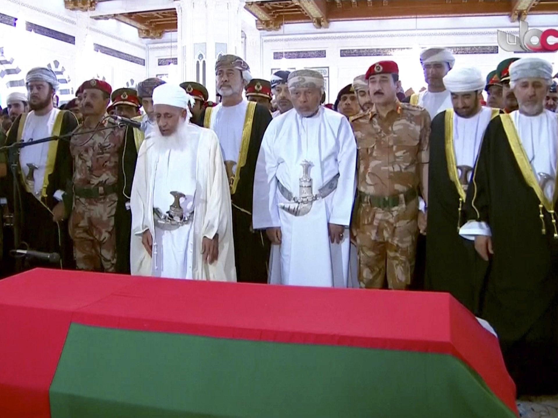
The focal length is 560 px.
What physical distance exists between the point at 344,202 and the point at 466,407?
184cm

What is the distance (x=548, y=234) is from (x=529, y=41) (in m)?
9.36

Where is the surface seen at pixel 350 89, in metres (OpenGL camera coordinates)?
(0.54, 0.90, -4.18)

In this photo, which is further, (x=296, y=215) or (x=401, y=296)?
(x=296, y=215)

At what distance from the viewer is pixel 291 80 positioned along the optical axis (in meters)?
2.92

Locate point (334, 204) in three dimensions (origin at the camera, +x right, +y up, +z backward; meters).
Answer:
(0.29, 0.02, -2.87)

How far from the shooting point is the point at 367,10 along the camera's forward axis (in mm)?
11383

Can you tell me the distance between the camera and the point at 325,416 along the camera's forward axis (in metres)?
1.06

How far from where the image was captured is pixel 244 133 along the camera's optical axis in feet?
11.0

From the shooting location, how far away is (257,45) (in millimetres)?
11914

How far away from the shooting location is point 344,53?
11.8m

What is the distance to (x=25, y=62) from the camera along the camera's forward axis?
8539mm

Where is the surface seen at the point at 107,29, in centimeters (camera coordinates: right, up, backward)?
(-353, 368, -1140)

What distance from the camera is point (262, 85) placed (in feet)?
14.6

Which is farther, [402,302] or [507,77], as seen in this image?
[507,77]

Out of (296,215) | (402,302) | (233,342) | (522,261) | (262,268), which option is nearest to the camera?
(233,342)

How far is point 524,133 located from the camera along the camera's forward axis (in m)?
2.52

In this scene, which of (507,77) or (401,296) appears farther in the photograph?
(507,77)

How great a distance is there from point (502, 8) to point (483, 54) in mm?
914

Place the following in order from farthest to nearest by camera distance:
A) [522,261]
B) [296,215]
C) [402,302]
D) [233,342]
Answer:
[296,215], [522,261], [402,302], [233,342]

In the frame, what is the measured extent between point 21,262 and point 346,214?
1.58m

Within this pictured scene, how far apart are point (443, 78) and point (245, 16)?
28.6ft

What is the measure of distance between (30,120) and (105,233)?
100 centimetres
